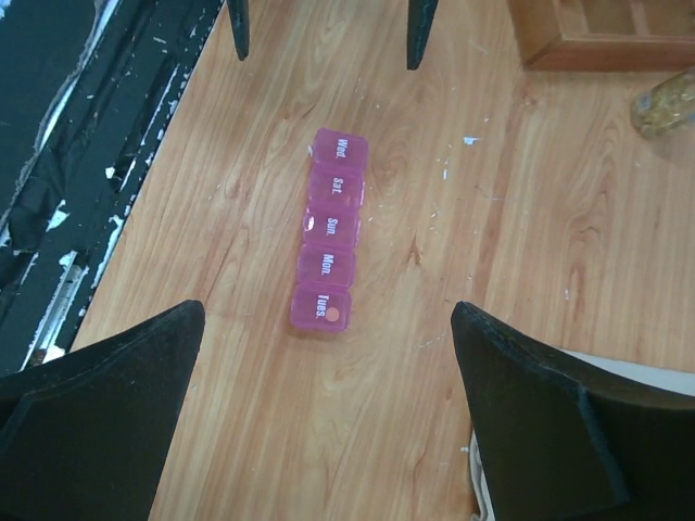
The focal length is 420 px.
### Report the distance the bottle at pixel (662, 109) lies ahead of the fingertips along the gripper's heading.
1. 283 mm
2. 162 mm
1

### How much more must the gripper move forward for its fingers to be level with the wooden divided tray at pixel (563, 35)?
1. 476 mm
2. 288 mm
2

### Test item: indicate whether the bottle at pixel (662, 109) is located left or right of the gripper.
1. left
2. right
2

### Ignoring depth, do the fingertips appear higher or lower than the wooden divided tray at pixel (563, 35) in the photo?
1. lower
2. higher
1

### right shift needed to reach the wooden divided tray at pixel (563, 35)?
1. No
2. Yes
2

